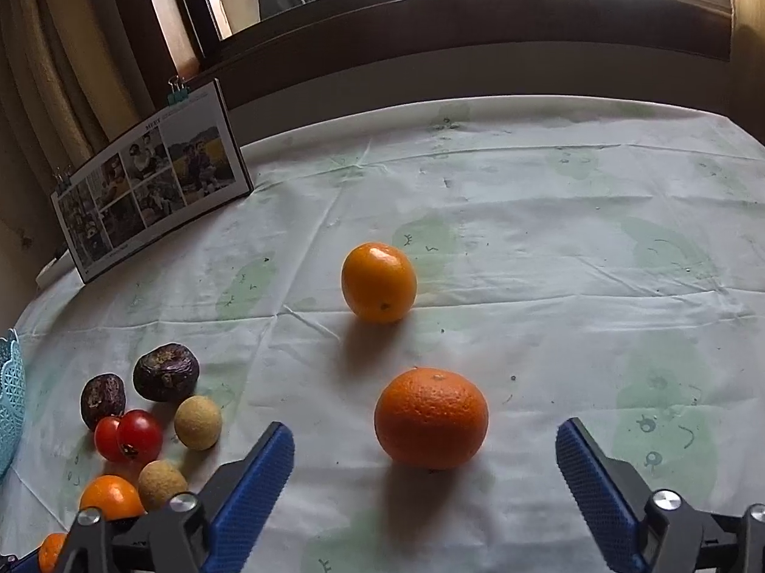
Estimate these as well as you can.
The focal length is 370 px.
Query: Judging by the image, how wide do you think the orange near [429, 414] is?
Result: It's about 3.8 centimeters across.
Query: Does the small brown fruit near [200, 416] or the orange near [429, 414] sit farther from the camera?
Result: The small brown fruit is more distant.
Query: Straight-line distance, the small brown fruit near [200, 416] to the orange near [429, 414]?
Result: I get 11.2 centimeters.
